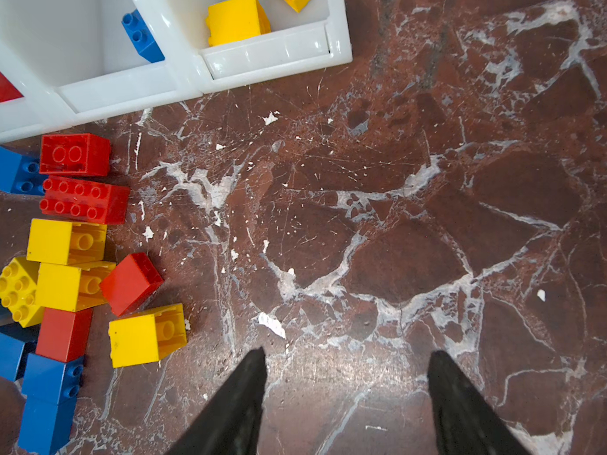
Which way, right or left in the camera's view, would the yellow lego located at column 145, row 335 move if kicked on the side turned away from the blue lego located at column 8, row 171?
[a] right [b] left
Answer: b
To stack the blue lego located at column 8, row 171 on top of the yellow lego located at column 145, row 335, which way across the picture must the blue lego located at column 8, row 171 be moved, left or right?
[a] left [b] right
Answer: b
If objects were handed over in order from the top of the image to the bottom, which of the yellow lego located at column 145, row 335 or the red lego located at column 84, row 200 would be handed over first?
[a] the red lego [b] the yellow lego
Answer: a
